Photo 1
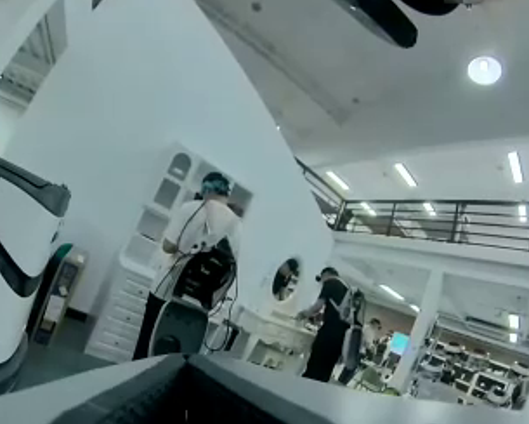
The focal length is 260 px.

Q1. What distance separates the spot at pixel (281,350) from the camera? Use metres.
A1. 2.83 metres

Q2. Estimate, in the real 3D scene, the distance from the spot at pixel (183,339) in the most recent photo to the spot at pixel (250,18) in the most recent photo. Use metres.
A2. 5.88 metres

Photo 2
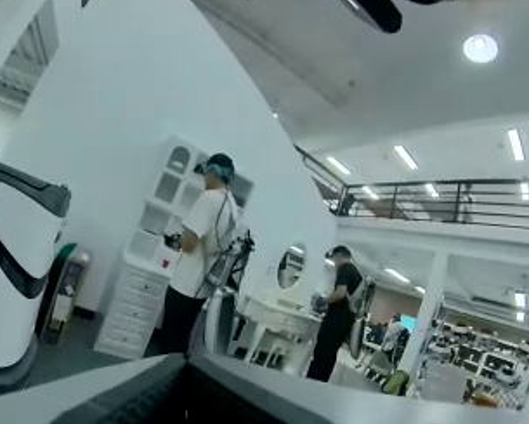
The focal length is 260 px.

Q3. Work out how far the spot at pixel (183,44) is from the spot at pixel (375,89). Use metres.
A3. 5.02 metres

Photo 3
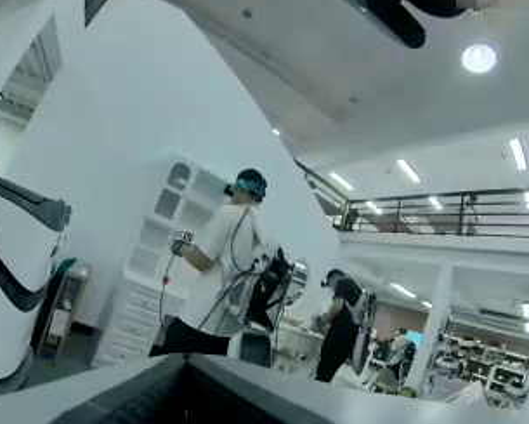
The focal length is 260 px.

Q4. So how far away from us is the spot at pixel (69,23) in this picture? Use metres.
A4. 1.53 metres

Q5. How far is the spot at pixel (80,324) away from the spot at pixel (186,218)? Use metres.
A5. 1.36 metres

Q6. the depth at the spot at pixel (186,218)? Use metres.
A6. 2.21 metres

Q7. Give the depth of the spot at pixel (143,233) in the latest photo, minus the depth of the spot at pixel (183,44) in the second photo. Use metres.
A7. -0.37 metres

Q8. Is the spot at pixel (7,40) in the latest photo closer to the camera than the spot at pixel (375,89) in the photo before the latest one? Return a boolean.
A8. true

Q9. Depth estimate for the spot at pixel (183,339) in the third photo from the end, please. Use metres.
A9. 1.29 metres

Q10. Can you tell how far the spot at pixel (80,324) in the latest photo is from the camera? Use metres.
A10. 1.76 metres

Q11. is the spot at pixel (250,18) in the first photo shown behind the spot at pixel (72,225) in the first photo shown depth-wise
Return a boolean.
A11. true

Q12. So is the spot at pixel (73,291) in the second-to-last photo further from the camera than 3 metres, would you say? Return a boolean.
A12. false

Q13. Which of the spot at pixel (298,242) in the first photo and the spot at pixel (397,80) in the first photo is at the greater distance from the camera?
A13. the spot at pixel (397,80) in the first photo

